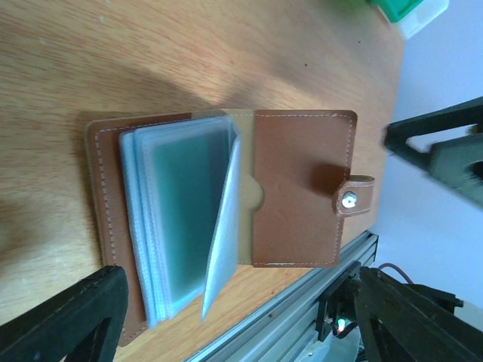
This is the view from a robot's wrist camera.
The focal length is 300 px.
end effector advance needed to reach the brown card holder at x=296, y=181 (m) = 0.087
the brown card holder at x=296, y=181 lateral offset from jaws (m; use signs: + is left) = -0.032
